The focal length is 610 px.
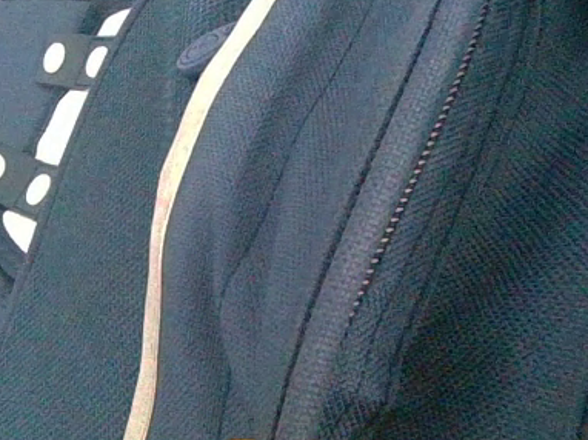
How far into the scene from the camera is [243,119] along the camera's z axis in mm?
109

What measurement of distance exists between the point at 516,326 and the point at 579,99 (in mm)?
38

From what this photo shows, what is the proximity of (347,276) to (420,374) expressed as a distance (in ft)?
0.092

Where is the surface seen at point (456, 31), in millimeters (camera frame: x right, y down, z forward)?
(21, -24, 80)

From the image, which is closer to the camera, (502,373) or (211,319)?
(502,373)

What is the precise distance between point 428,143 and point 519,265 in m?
0.029

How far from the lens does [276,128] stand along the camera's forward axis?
10.7 cm

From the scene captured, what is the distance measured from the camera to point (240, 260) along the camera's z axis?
107 millimetres

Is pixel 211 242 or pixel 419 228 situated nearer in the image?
pixel 419 228

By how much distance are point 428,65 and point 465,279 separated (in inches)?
1.29

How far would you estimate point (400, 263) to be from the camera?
7.8 centimetres

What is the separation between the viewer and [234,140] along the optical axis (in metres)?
0.110

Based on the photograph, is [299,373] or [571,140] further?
[571,140]

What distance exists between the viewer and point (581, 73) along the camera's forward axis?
10.0 cm

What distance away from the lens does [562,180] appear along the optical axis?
0.317 ft

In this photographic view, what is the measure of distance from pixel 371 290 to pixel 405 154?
0.057 ft

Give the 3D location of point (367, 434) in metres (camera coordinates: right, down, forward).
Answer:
(0.011, 0.032, 0.088)

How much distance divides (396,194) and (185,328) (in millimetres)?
58

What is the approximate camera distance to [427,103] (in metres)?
0.078

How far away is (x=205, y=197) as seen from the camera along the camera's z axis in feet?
0.371

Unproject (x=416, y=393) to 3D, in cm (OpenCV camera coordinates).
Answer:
(1.9, 2.6, 9.2)
